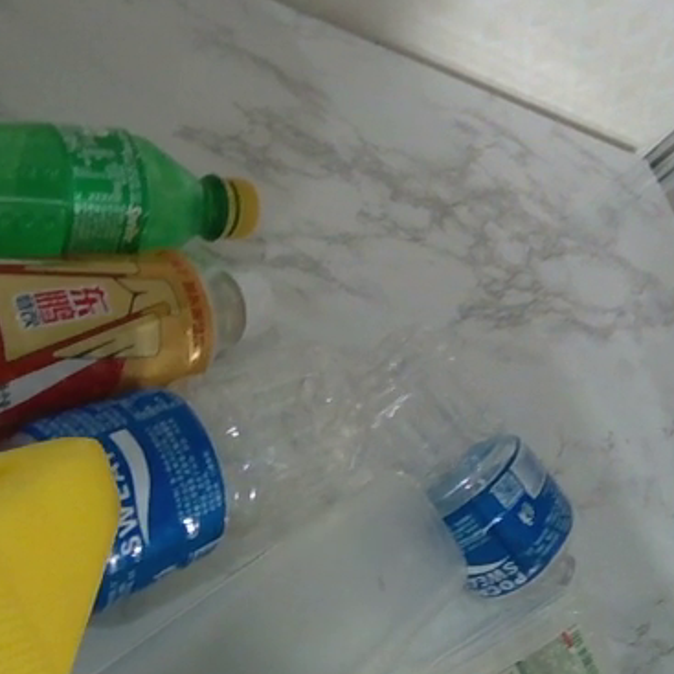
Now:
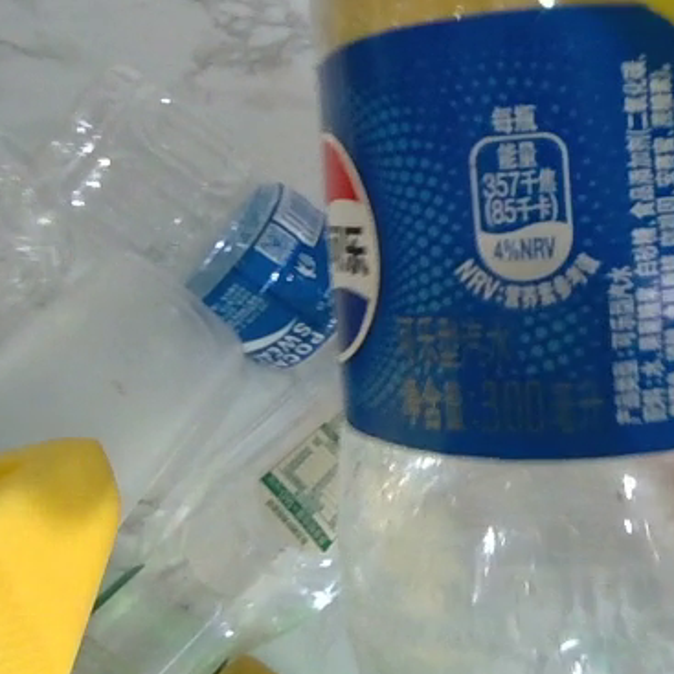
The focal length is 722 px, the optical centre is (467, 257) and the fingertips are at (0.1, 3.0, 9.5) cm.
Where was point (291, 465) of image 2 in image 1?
out of view
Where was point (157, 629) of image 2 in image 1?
out of view
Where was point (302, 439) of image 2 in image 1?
[499, 671]
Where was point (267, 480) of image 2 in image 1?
out of view
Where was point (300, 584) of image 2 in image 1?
out of view
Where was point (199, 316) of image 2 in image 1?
[440, 535]
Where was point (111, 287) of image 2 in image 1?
[381, 497]
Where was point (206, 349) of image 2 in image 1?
[441, 565]
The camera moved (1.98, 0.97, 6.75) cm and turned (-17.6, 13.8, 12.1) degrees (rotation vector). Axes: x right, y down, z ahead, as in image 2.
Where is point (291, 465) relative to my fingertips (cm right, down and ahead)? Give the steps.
In image 1: out of view, so can't triangulate
Estimated depth ~ 22.0 cm
Right of the camera = (x - centre x) * depth / focal length = (291 - 467) * 22.0 / 722 = -5.4 cm
Down from the camera = (y - centre y) * depth / focal length = (465 - 257) * 22.0 / 722 = 6.3 cm
Offset = (right, down, depth) - fingertips = (-5.4, 6.3, 22.0) - (0.1, 3.0, 9.5) = (-5.5, 3.3, 12.5) cm
If I closed now, would that point be between the fingertips? no
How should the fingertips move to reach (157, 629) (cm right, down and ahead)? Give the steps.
In image 1: out of view, so can't triangulate
Estimated depth ~ 18.9 cm
Right of the camera ~ -8.2 cm
Down from the camera ~ 9.9 cm
Offset = (right, down, depth) - fingertips = (-8.2, 9.9, 18.9) - (0.1, 3.0, 9.5) = (-8.3, 6.9, 9.4) cm
If I closed now, would that point be between the fingertips? no
